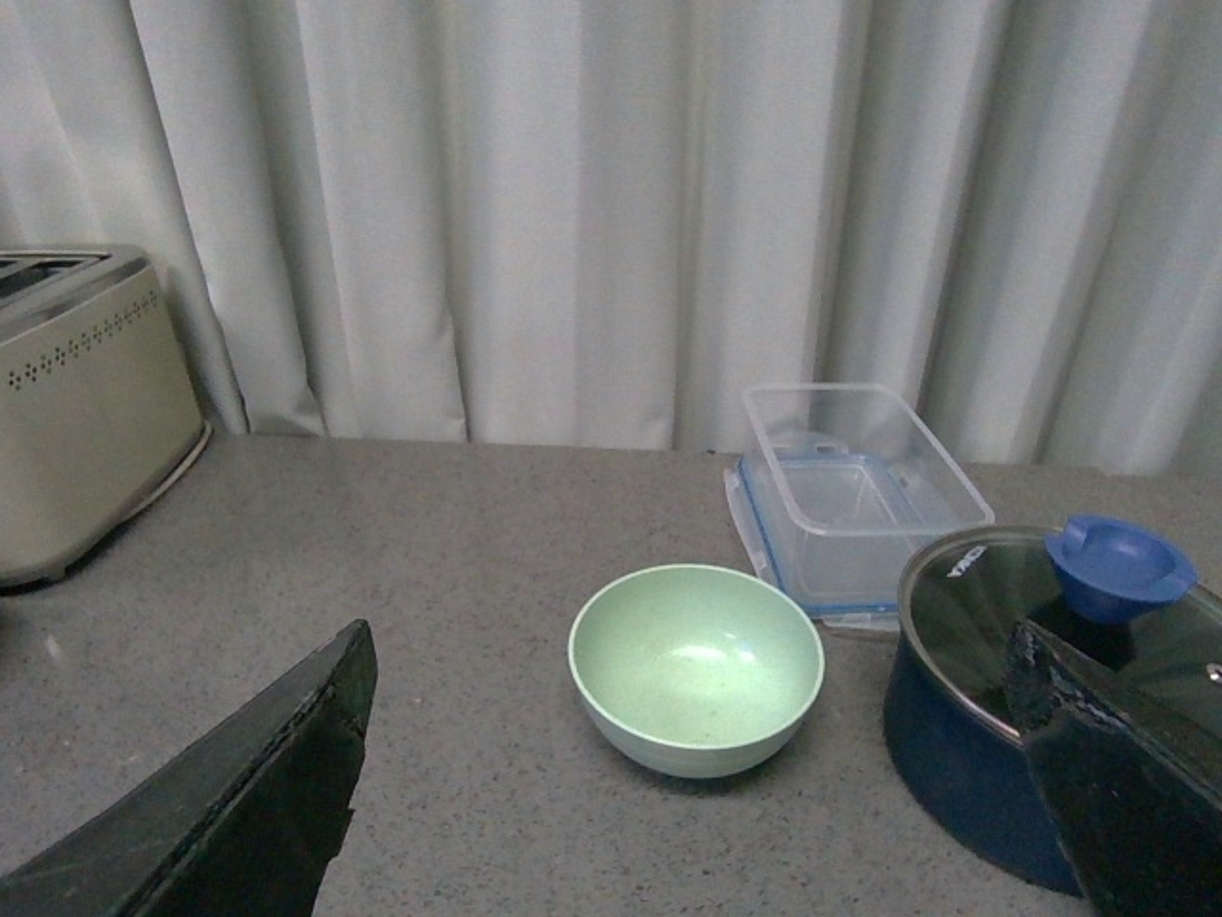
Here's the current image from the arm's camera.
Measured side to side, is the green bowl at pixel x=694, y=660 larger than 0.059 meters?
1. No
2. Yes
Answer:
2. Yes
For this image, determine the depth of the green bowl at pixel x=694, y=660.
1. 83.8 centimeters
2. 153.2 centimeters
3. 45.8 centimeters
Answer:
3. 45.8 centimeters
